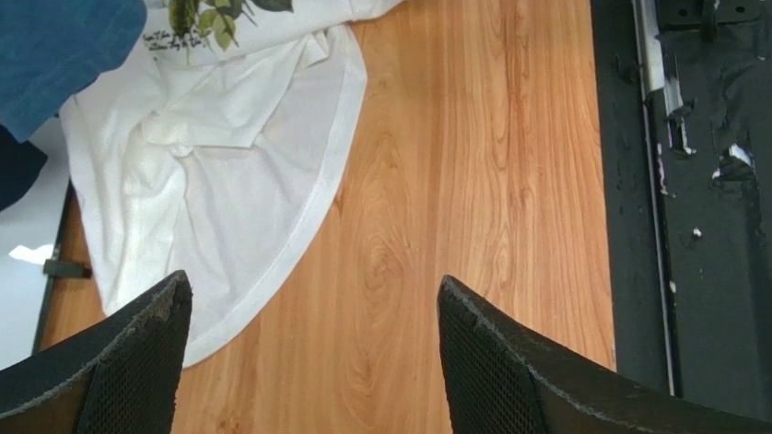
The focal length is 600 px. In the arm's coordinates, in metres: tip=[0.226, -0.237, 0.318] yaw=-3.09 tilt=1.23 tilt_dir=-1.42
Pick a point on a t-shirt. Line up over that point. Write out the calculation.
T-shirt: pixel (248, 134)
Where the gripper would land: (418, 382)
Error right in the picture ≈ -0.125 m
Error up in the picture ≈ 0.193 m
Picture right, in the arm's axes = (cos(yaw), sin(yaw)) = (cos(-3.09), sin(-3.09)) = (-0.999, -0.052)
Picture up, in the arm's axes = (-sin(yaw), cos(yaw)) = (0.052, -0.999)
Move = error right × picture right + error up × picture up = -0.125 × (-0.999, -0.052) + 0.193 × (0.052, -0.999) = (0.135, -0.186) m
New position = tip + move = (0.226, -0.237) + (0.135, -0.186) = (0.361, -0.423) m
Length of the move = √(0.135² + (-0.186)²) = 0.230 m
Lined up already (within 0.02 m)? 0.230 ≥ 0.02, so no
